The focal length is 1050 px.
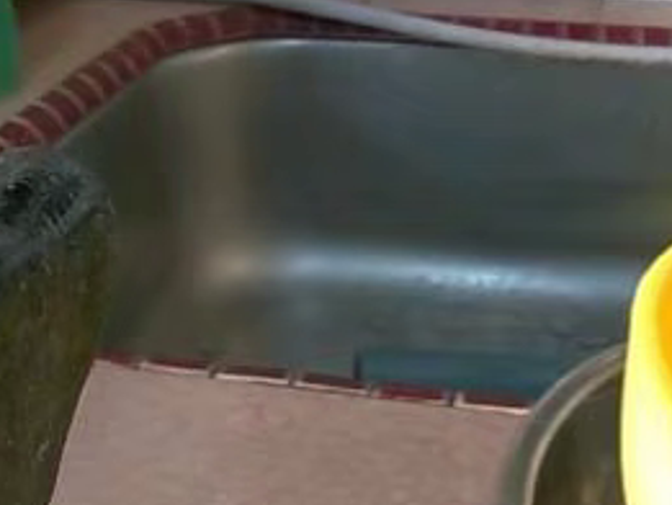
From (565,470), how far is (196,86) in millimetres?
384

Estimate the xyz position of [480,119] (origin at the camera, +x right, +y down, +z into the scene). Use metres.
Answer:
(0.079, -0.073, 0.553)

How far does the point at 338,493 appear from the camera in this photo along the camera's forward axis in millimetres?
227

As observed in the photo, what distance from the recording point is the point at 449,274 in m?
0.58

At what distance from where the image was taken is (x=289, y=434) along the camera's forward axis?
0.24 m

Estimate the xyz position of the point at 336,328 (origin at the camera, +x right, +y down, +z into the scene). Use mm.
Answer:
(1, 40, 568)

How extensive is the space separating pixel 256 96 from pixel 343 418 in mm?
334

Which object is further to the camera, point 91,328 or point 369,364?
point 369,364

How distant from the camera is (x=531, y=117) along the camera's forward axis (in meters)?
0.55

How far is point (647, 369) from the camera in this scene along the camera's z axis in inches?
5.93

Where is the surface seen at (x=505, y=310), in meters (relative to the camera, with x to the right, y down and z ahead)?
(0.095, 0.031, 0.571)

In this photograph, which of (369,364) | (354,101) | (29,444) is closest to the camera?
(29,444)

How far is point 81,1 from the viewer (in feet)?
1.88

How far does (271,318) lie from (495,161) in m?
0.15

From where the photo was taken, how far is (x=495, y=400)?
0.25 m

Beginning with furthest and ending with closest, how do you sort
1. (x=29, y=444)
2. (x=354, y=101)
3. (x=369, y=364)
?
(x=354, y=101), (x=369, y=364), (x=29, y=444)

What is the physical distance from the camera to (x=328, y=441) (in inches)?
9.52

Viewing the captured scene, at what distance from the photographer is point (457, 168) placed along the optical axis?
1.863 feet

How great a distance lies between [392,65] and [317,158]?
6.7 cm

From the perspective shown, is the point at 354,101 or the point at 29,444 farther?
the point at 354,101

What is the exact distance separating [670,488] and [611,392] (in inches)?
2.50

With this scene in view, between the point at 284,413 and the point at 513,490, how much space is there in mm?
82
